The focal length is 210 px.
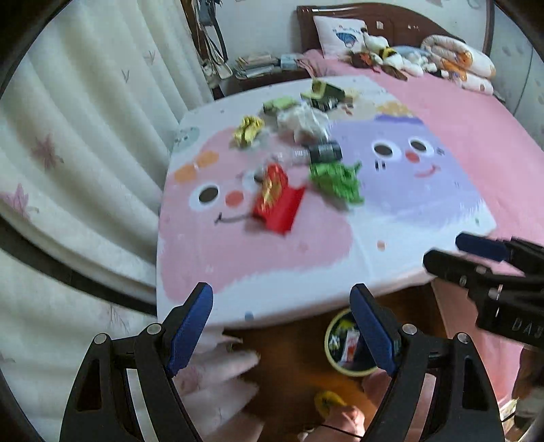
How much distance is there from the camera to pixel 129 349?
0.062 metres

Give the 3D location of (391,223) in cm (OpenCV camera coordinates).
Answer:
(21.6, -1.7, 34.9)

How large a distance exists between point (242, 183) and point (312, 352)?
0.717 m

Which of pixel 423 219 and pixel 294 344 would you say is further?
pixel 294 344

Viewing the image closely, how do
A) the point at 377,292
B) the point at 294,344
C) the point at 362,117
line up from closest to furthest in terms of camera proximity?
the point at 377,292
the point at 362,117
the point at 294,344

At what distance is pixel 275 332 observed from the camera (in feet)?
2.689

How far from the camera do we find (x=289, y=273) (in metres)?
0.345

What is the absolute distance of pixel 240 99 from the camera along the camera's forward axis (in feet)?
2.119

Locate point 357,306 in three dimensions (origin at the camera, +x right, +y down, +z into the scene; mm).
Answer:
(45, 41, 105)

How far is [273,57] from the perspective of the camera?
3.766 feet

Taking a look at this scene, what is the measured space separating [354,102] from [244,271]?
1.955 ft

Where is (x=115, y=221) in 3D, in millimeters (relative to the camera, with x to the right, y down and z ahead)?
(-350, -23, 357)

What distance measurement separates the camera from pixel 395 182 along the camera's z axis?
1.267 ft

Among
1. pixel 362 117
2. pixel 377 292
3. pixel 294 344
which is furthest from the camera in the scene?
pixel 294 344

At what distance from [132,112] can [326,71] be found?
1147 mm

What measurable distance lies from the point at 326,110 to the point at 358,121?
0.102m

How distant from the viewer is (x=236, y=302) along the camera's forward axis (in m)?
0.338

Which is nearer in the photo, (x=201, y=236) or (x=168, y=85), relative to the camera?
(x=201, y=236)

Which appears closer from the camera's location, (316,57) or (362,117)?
(362,117)

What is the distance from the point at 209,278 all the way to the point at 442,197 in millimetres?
515

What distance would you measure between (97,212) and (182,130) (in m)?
0.438

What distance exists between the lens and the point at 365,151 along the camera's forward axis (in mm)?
435

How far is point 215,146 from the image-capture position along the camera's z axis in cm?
53.2
